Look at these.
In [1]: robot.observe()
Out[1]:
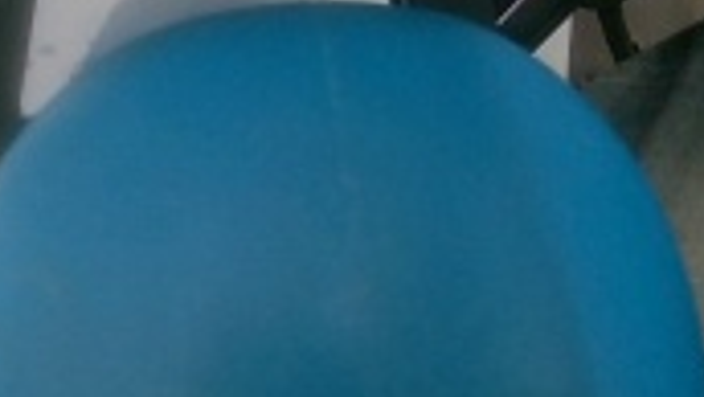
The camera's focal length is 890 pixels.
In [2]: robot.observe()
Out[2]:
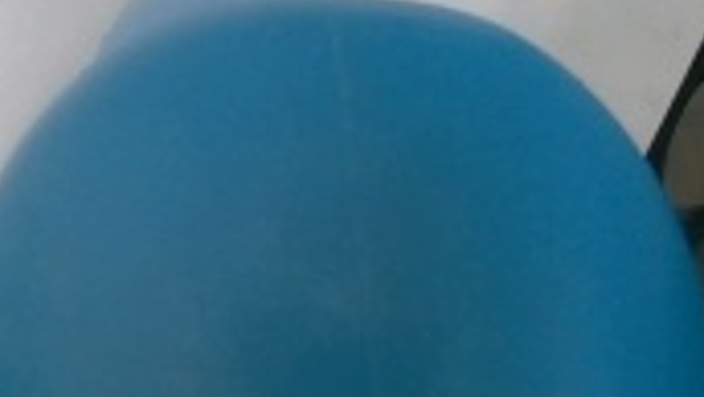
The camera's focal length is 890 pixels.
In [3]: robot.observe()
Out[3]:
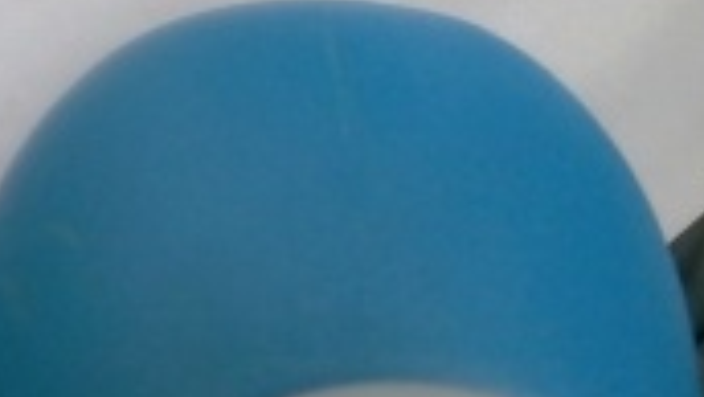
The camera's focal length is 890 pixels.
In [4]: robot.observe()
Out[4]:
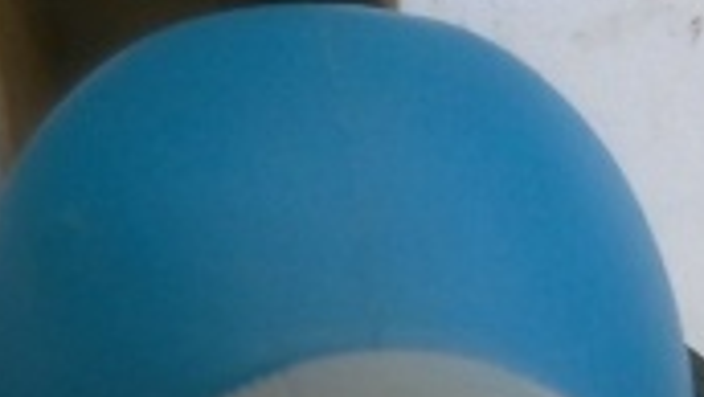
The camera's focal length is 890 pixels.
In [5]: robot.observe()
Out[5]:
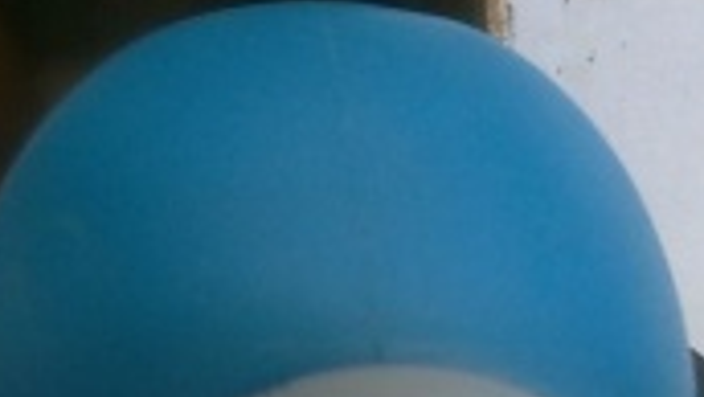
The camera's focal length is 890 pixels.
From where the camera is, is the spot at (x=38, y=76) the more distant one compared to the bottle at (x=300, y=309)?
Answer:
yes
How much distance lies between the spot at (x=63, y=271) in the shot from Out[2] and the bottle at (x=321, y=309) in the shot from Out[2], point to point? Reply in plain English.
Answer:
The vector from the spot at (x=63, y=271) in the shot from Out[2] to the bottle at (x=321, y=309) in the shot from Out[2] has a length of 2.1 cm.
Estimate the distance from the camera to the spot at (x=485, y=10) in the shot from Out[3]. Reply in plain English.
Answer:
Seen from the camera, the spot at (x=485, y=10) in the shot from Out[3] lies at a depth of 38.1 cm.
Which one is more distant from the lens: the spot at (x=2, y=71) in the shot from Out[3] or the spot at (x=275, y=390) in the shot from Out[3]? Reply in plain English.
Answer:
Out of the spot at (x=2, y=71) in the shot from Out[3] and the spot at (x=275, y=390) in the shot from Out[3], the one further from the camera is the spot at (x=2, y=71) in the shot from Out[3].
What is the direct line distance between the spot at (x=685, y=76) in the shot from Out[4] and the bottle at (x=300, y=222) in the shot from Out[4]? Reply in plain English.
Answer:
The straight-line distance between the spot at (x=685, y=76) in the shot from Out[4] and the bottle at (x=300, y=222) in the shot from Out[4] is 36.9 cm.
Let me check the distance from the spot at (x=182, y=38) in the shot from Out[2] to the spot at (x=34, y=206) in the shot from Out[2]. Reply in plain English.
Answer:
Taking depth into account, the spot at (x=182, y=38) in the shot from Out[2] and the spot at (x=34, y=206) in the shot from Out[2] are 1.9 cm apart.
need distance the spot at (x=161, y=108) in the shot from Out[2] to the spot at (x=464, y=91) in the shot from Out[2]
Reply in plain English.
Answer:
The Euclidean distance from the spot at (x=161, y=108) in the shot from Out[2] to the spot at (x=464, y=91) in the shot from Out[2] measures 2.5 cm.
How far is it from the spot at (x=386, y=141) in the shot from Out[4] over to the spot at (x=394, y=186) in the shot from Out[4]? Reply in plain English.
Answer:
The distance from the spot at (x=386, y=141) in the shot from Out[4] to the spot at (x=394, y=186) in the shot from Out[4] is 0.5 cm.
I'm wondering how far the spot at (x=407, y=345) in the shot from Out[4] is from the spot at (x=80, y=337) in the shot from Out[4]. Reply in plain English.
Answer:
The spot at (x=80, y=337) in the shot from Out[4] and the spot at (x=407, y=345) in the shot from Out[4] sit about 2.8 cm from each other.
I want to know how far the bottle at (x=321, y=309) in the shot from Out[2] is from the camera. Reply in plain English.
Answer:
The camera's distance to the bottle at (x=321, y=309) in the shot from Out[2] comes out to 6.6 cm.
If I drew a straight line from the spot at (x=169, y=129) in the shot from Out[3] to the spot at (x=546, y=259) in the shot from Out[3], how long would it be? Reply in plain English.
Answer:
As the crow flies, the spot at (x=169, y=129) in the shot from Out[3] to the spot at (x=546, y=259) in the shot from Out[3] is 3.7 cm.
